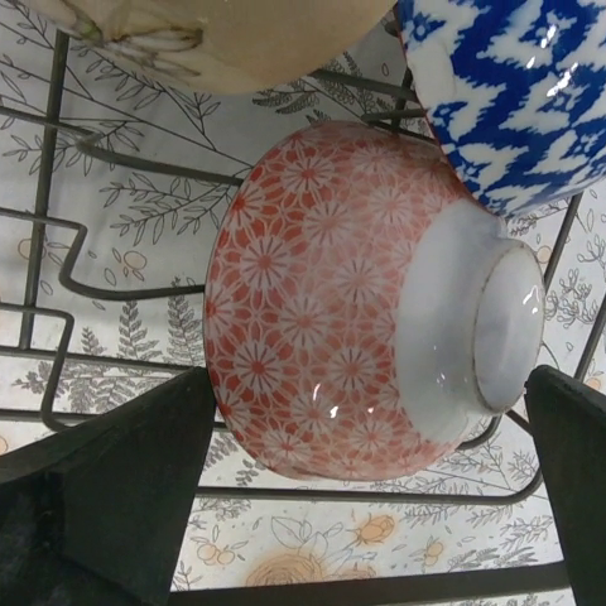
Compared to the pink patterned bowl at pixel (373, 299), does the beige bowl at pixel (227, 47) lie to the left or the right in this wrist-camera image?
Left.
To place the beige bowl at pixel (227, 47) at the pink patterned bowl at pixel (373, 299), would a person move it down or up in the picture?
Down.
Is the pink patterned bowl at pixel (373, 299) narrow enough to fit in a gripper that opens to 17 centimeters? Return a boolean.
True
